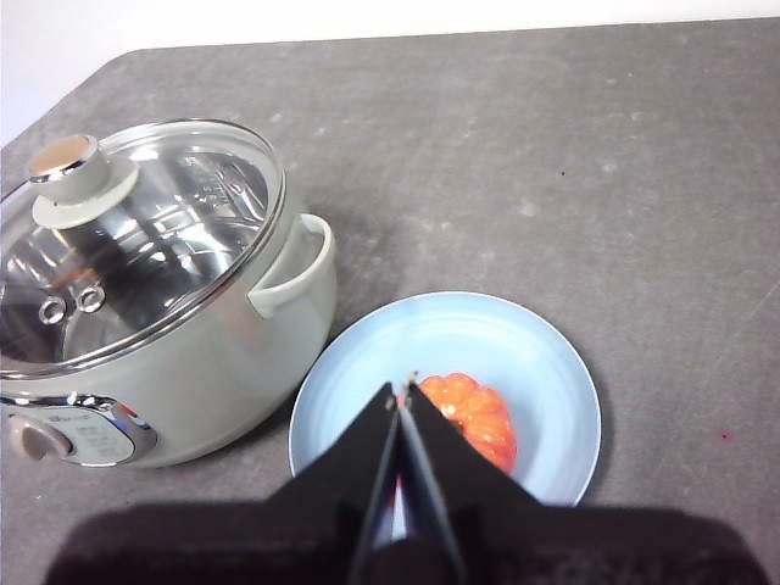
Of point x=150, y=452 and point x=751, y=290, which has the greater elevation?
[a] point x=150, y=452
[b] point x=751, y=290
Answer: a
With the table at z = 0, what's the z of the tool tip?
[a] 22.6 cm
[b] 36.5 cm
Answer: a
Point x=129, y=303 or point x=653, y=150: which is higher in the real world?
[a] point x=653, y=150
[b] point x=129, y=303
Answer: b
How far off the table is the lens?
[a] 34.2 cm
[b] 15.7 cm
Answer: a
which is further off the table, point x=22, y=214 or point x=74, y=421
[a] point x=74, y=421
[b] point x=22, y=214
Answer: b
